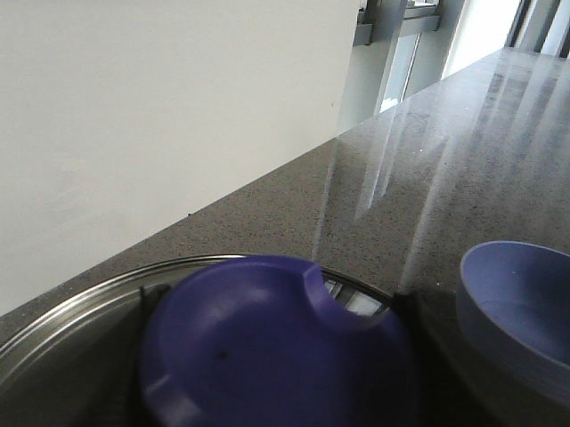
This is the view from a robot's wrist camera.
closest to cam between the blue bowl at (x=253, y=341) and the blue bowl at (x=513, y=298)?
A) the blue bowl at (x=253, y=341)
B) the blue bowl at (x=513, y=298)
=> A
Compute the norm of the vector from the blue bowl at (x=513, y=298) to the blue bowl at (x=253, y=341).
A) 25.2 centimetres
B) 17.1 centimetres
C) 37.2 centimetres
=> C
